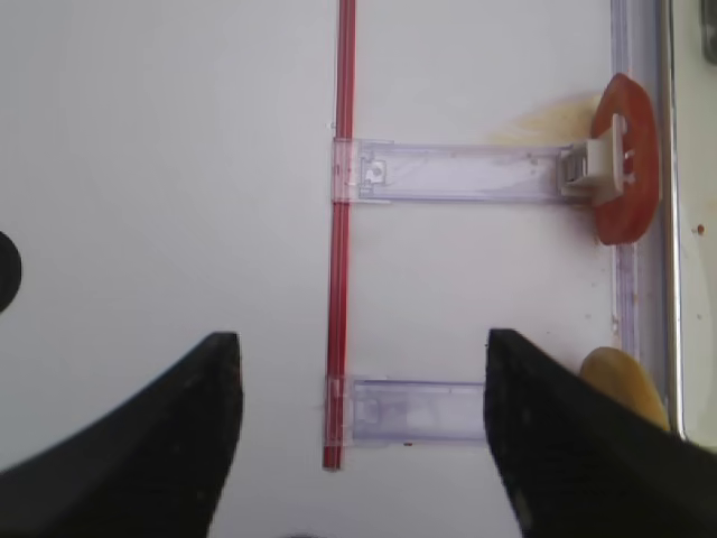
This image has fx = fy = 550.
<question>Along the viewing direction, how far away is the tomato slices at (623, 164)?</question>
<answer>The camera is 10.9 inches from the tomato slices at (623, 164).</answer>
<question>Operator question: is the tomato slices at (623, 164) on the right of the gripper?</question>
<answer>yes</answer>
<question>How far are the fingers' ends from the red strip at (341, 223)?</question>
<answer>The red strip at (341, 223) is 8.4 inches away.</answer>
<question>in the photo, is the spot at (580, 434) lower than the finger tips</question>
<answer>Yes.</answer>
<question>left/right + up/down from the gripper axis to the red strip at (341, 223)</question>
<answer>Aligning the claw with the red strip at (341, 223) in the gripper frame takes 0.4 inches to the left and 1.5 inches down.</answer>
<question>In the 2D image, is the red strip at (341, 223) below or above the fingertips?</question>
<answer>In the 2D image, the red strip at (341, 223) is above the fingertips.</answer>
